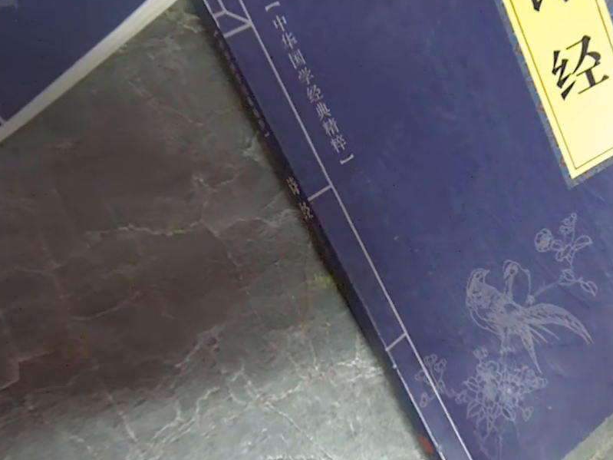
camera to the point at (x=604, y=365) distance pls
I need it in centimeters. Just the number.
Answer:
18.5
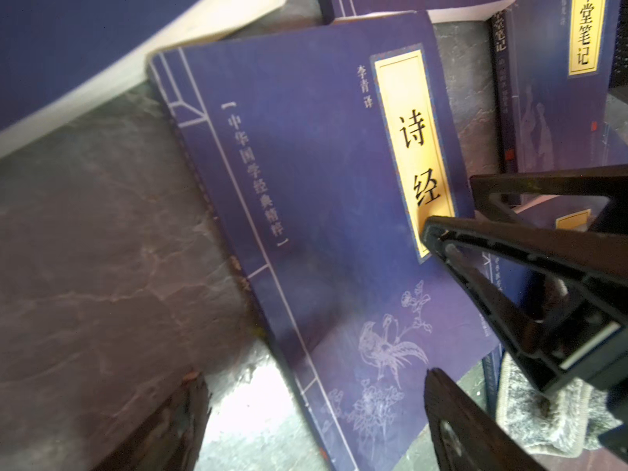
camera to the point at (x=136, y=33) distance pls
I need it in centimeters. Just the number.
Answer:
6.8
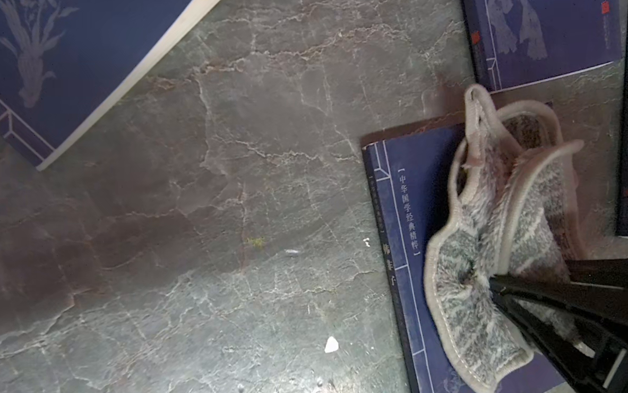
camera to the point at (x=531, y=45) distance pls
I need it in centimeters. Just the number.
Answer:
27.5
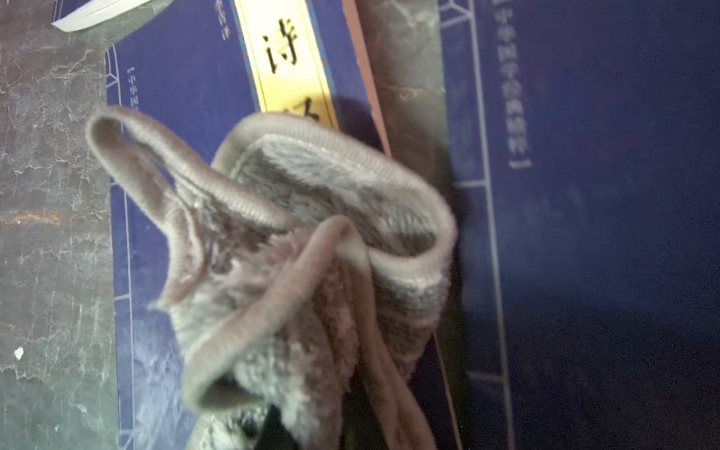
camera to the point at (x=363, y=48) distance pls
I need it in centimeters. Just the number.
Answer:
9.7
